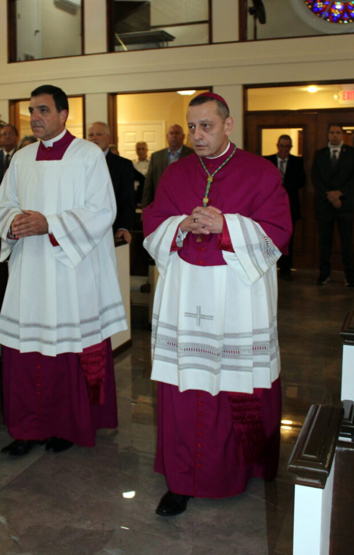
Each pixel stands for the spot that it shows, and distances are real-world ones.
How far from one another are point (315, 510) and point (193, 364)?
4.50 feet

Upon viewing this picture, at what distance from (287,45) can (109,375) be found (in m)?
6.66

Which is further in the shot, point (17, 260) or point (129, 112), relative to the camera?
point (129, 112)

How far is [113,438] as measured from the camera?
3.45 metres

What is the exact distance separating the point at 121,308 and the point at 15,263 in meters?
0.61

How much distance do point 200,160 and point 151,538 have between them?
157 cm

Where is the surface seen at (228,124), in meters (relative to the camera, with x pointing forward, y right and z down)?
(2.60, 0.21, -0.64)

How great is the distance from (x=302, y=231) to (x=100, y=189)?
664 centimetres

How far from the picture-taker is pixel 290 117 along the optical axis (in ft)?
30.5

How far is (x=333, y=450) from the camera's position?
4.25ft

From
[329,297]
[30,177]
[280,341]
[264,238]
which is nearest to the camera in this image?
[264,238]

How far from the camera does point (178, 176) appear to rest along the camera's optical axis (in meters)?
2.73

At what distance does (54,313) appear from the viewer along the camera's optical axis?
3087 millimetres

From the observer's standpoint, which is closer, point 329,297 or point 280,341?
point 280,341

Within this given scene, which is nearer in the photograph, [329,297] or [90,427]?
[90,427]

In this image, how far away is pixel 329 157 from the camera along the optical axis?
815 centimetres

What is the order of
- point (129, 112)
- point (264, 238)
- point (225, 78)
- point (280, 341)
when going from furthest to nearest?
point (129, 112) > point (225, 78) > point (280, 341) > point (264, 238)

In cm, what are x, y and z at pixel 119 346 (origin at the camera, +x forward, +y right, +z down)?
(508, -47, 56)

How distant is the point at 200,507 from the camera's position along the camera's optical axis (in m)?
2.73

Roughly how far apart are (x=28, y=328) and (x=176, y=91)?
690cm

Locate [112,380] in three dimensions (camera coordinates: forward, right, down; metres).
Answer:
(3.41, -0.35, 0.56)

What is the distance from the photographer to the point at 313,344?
5.30 m

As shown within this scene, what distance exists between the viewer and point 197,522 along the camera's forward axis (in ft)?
8.54
